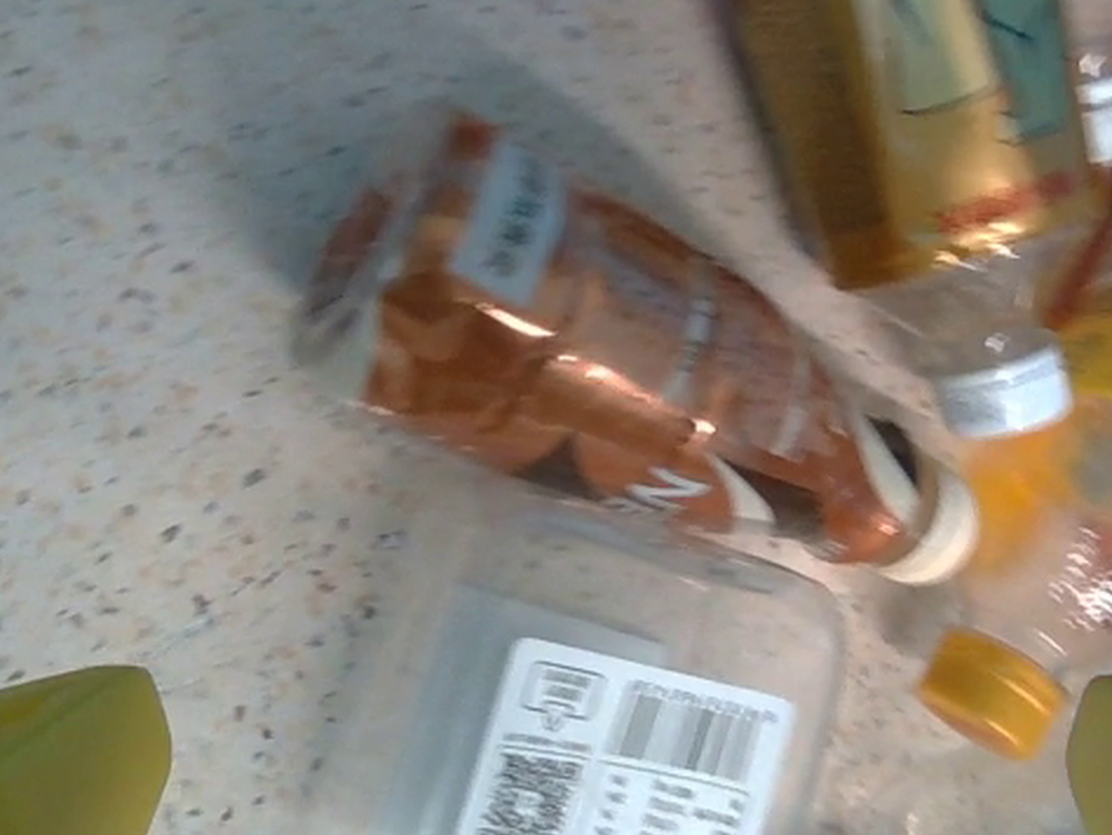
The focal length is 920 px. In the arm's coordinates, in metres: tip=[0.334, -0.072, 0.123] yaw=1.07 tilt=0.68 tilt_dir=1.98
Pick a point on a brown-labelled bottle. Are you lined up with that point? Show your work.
Brown-labelled bottle: pixel (604, 374)
Spot straight below the gripper: (382, 566)
Offset right in the picture ≈ 0.023 m
Offset up in the picture ≈ 0.039 m
Picture right, in the arm's axes = (cos(yaw), sin(yaw)) = (cos(1.07), sin(1.07)) = (0.480, 0.877)
Picture up, in the arm's axes = (-sin(yaw), cos(yaw)) = (-0.877, 0.480)
Move = offset right · picture right + offset up · picture up = 0.023 · (0.480, 0.877) + 0.039 · (-0.877, 0.480) = (-0.023, 0.039) m
Target = tip + move = (0.334, -0.072) + (-0.023, 0.039) = (0.311, -0.033) m
Distance to move = √((-0.023)² + 0.039²) = 0.045 m
Lined up (within 0.02 m)? 0.045 ≥ 0.02, so no
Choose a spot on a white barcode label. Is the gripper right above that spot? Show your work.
White barcode label: pixel (604, 761)
Spot straight below the gripper: (382, 566)
Offset right in the picture ≈ 0.028 m
Offset up in the picture ≈ -0.028 m
Picture right, in the arm's axes = (cos(yaw), sin(yaw)) = (cos(1.07), sin(1.07)) = (0.480, 0.877)
Picture up, in the arm's axes = (-sin(yaw), cos(yaw)) = (-0.877, 0.480)
Move = offset right · picture right + offset up · picture up = 0.028 · (0.480, 0.877) + (-0.028) · (-0.877, 0.480) = (0.038, 0.011) m
Target = tip + move = (0.334, -0.072) + (0.038, 0.011) = (0.372, -0.061) m
Distance to move = √(0.038² + 0.011²) = 0.040 m
Lined up (within 0.02 m)? 0.040 ≥ 0.02, so no
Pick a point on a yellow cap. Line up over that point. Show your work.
Yellow cap: pixel (993, 693)
Spot straight below the gripper: (382, 566)
Offset right in the picture ≈ 0.131 m
Offset up in the picture ≈ -0.032 m
Picture right, in the arm's axes = (cos(yaw), sin(yaw)) = (cos(1.07), sin(1.07)) = (0.480, 0.877)
Picture up, in the arm's axes = (-sin(yaw), cos(yaw)) = (-0.877, 0.480)
Move = offset right · picture right + offset up · picture up = 0.131 · (0.480, 0.877) + (-0.032) · (-0.877, 0.480) = (0.091, 0.100) m
Target = tip + move = (0.334, -0.072) + (0.091, 0.100) = (0.425, 0.028) m
Distance to move = √(0.091² + 0.100²) = 0.135 m
Already lined up (within 0.02 m)? 0.135 ≥ 0.02, so no
